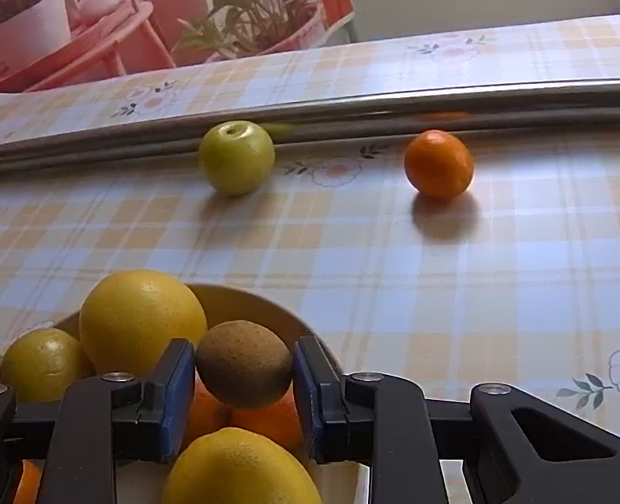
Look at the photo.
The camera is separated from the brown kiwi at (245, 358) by 0.14 meters.
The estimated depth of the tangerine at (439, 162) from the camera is 0.30 meters.
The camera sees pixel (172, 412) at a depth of 0.10 meters.
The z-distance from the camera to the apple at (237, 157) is 0.34 meters.
